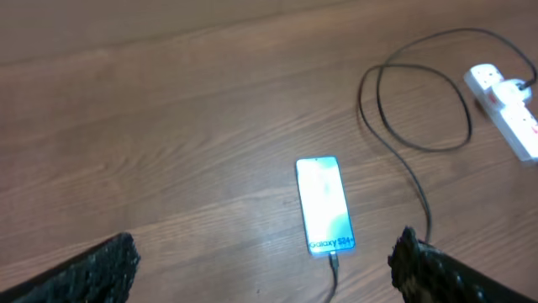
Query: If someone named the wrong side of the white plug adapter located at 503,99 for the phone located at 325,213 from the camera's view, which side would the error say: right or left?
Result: Right
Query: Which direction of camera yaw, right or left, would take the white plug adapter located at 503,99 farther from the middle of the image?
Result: Left
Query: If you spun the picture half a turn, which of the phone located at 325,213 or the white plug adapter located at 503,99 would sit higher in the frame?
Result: The phone
